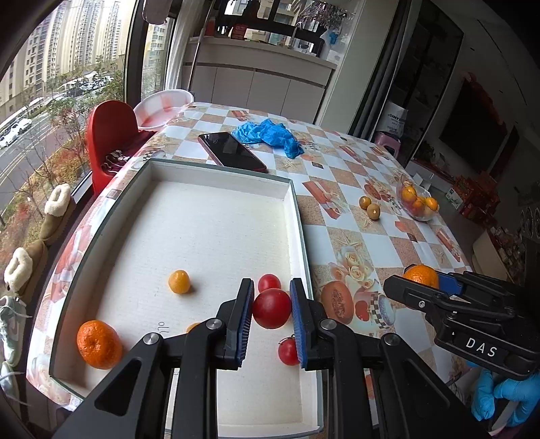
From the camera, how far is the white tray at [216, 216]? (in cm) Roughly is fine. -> 25 cm
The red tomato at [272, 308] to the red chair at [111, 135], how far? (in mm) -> 975 mm
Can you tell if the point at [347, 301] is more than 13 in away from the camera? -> No
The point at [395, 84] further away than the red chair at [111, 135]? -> Yes
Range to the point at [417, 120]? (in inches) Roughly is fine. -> 66 in
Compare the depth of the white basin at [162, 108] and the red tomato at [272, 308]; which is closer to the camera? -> The red tomato
